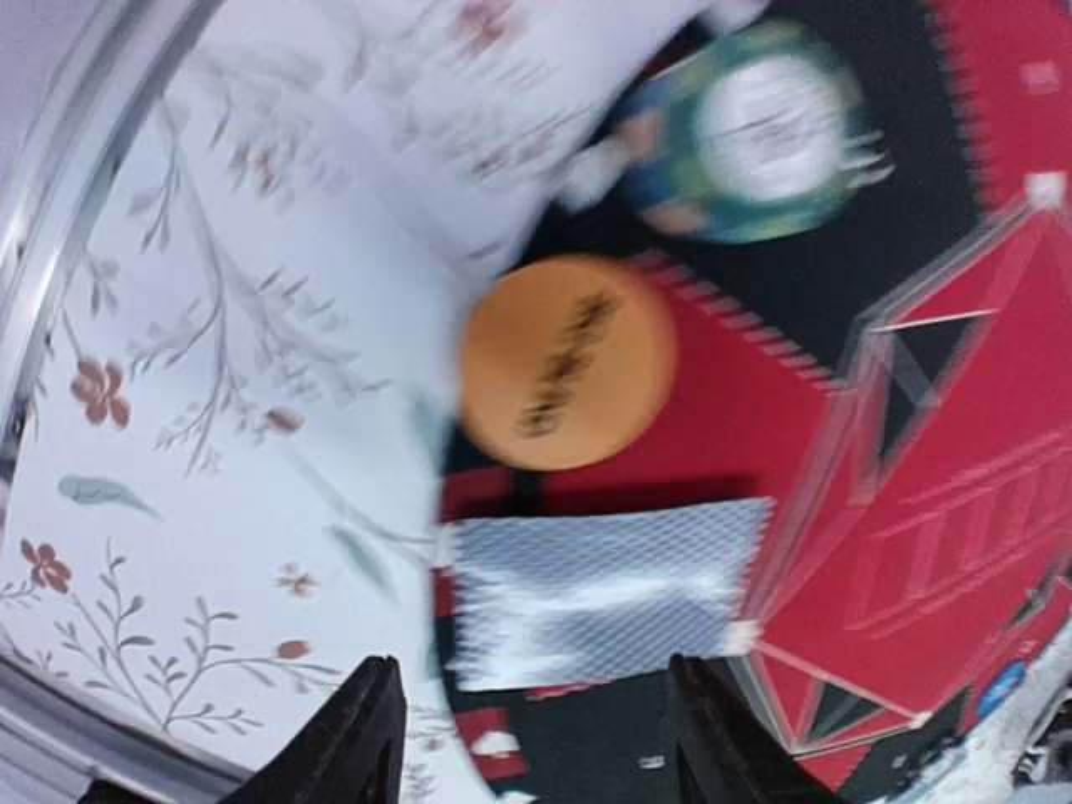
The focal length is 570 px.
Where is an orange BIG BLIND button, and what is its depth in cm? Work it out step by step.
Position in the image: (566, 347)
Edges: (461, 363), (674, 363)
Apparent size = 674 - 461 = 213 px
True size ≈ 5.2 cm
Distance = focal length × true size / apparent size = 570 × 5.2 / 213 = 13.9 cm
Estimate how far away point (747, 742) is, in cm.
6.3
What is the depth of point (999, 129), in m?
0.14
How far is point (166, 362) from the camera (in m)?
0.11
